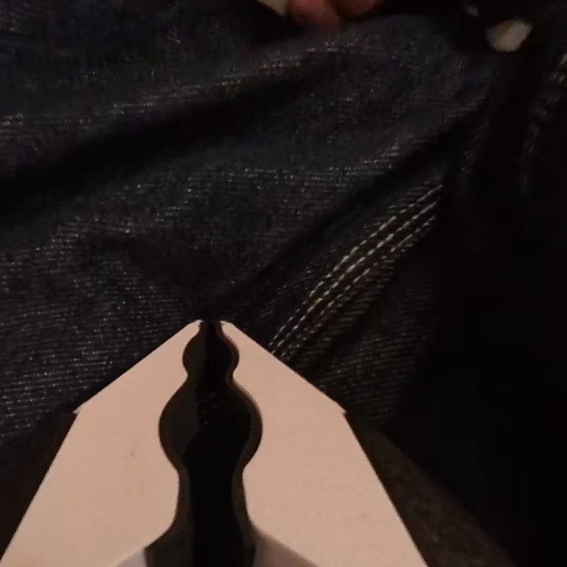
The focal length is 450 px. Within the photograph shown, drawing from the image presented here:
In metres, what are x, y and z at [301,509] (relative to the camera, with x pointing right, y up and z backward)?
(0.003, -0.038, -0.070)

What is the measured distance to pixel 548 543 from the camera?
0.345ft

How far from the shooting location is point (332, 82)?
0.533 feet

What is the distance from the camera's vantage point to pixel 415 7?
0.191 metres

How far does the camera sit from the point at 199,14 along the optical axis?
164 millimetres

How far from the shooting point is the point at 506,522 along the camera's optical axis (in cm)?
11.2

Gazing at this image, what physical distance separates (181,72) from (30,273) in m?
0.074

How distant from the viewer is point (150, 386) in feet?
0.319

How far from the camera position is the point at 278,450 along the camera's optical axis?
0.083 metres

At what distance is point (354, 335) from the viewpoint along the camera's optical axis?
13.8cm

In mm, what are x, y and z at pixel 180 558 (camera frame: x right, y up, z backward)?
(-17, -44, -64)

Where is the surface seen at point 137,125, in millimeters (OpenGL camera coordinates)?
(-43, 42, -134)

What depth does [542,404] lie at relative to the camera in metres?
0.108
